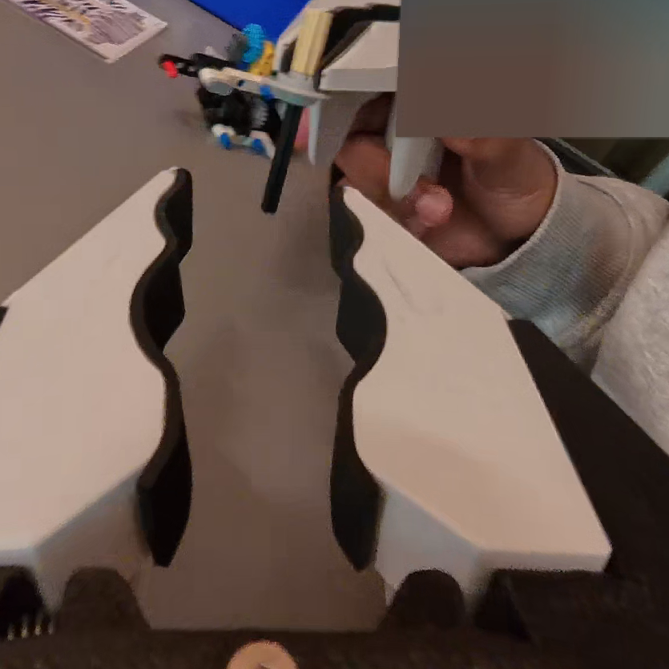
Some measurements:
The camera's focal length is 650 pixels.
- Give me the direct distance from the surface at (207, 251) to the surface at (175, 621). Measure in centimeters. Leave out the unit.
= 16
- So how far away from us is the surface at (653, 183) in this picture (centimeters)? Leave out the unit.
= 369
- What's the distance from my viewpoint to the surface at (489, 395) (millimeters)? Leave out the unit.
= 85
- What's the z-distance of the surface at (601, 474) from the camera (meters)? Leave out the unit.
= 0.08
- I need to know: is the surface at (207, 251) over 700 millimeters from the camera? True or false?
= false
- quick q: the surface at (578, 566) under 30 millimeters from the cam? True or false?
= false
